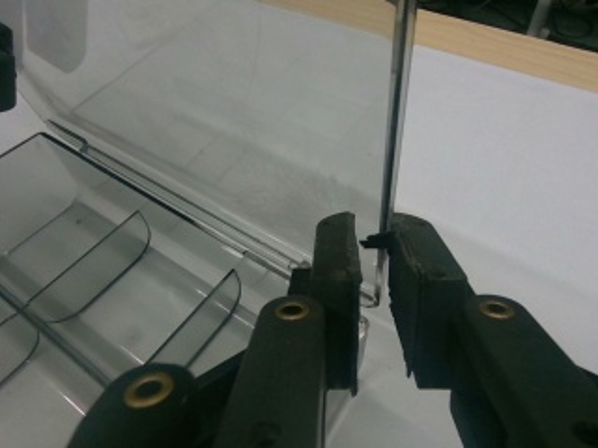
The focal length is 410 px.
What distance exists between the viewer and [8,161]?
196mm

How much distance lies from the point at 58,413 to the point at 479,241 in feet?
0.638

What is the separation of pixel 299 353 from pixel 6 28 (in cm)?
19.6

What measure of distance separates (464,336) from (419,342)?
12 millimetres

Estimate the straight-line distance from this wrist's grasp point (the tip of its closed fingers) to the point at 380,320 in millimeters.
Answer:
75

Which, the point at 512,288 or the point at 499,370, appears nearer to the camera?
the point at 499,370

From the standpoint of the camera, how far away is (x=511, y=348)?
0.192 ft

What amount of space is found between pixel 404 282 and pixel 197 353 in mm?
118

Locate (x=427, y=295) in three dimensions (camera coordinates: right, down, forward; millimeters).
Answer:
(24, 14, 74)

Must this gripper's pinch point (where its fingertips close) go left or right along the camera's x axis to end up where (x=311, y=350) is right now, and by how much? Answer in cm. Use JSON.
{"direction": "left", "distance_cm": 1.7}

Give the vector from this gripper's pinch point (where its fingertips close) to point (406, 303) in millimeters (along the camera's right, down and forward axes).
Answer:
(3, 10, -28)

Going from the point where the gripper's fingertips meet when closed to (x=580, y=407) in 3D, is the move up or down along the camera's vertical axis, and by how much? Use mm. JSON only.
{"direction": "down", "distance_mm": 17}

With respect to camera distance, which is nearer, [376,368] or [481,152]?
[376,368]

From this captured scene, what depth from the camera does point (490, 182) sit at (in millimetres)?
215

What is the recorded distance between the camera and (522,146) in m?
0.229

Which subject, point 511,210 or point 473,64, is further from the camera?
point 473,64

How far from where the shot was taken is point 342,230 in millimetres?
93

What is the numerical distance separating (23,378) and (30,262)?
61 mm

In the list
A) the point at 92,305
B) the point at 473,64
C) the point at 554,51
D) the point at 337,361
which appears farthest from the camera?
the point at 554,51

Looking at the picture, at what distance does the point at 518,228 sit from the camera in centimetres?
19.5

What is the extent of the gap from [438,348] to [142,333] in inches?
5.66

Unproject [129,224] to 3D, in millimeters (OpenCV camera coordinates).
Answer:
(-88, 0, 221)

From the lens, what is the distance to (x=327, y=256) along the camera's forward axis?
0.272 ft

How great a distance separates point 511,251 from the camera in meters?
0.188

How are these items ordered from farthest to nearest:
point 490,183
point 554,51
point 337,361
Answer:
point 554,51 > point 490,183 > point 337,361

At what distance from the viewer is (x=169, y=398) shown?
5.7 cm

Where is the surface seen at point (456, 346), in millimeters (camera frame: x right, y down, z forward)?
(29, 22, 71)
